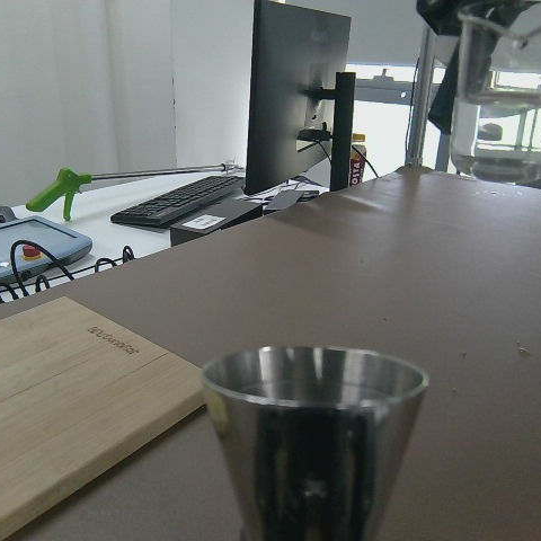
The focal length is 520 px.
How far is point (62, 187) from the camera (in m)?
1.156
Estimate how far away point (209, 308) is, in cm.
61.0
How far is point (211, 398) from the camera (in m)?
0.145
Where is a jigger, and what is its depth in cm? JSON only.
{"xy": [312, 423], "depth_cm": 13.0}
